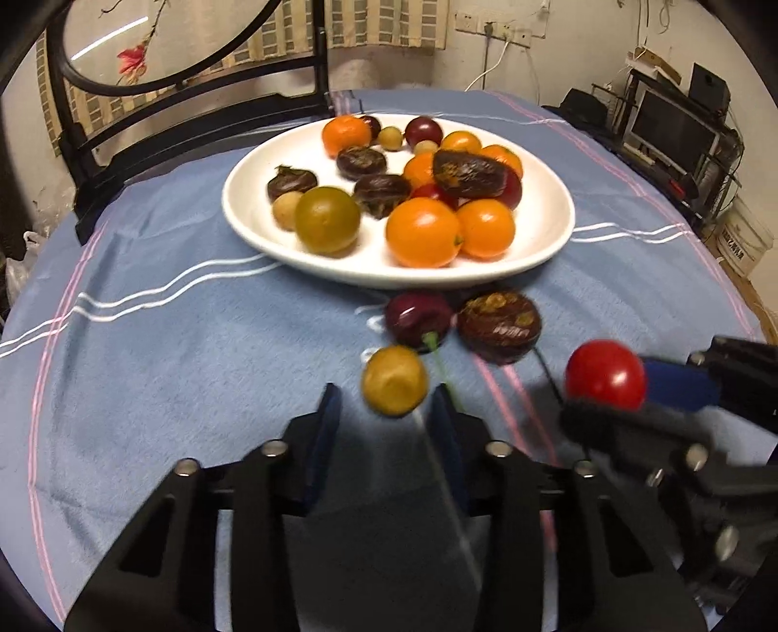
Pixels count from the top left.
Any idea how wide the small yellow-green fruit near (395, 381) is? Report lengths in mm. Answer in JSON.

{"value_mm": 28}

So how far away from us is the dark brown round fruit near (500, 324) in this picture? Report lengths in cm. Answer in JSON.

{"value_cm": 12.4}

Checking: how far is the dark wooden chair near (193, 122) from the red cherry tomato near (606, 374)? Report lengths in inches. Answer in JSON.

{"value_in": 16.8}

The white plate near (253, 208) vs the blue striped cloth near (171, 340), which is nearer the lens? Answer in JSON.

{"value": "blue striped cloth"}

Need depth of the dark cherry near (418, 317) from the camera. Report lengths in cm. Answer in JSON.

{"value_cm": 12.4}

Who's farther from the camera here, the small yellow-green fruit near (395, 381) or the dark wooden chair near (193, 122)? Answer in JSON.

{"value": "dark wooden chair"}

